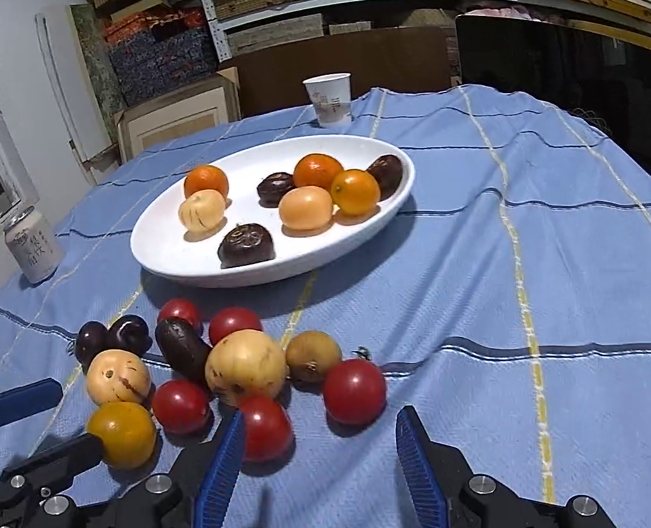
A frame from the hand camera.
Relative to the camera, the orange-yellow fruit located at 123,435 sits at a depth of 14cm.
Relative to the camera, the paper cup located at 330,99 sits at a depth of 53cm.
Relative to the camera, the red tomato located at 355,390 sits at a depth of 15cm.
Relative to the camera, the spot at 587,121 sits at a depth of 103cm.
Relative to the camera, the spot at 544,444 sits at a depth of 13cm.
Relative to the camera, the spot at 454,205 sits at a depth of 30cm.
